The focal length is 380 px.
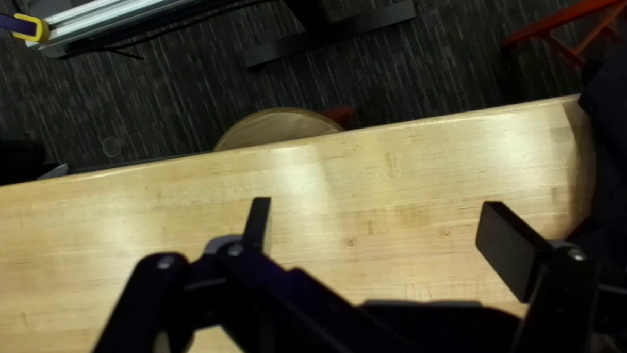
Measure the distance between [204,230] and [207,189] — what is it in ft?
0.151

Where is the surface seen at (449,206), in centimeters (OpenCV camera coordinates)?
(12.8, 2.8, 35.9)

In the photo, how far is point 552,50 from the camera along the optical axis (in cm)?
113.5

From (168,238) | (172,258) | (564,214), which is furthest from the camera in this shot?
(168,238)

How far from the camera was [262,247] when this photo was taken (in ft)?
0.397

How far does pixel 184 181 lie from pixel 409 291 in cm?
26.0

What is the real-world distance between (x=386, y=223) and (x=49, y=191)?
0.388m

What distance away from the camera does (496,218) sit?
0.476ft

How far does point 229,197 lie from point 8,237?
29.6 cm

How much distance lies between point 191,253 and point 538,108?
0.372 meters

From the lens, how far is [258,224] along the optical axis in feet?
0.426

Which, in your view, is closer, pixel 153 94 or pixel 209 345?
pixel 209 345

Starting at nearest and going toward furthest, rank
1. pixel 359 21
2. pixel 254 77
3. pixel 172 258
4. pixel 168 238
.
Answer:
pixel 172 258 → pixel 168 238 → pixel 359 21 → pixel 254 77

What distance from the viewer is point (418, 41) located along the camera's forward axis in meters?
1.197

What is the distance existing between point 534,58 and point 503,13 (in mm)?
163

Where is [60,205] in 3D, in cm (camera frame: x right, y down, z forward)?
(-29.6, 3.4, 44.0)

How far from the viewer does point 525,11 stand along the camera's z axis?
3.723ft

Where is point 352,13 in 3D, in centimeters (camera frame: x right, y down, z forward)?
(12.5, -52.4, 121.6)

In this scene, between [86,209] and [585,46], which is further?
[585,46]

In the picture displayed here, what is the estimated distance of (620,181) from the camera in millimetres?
303

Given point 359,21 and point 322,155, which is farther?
point 359,21

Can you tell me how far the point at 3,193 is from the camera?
1.486 feet

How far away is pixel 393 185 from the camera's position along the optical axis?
0.366 meters
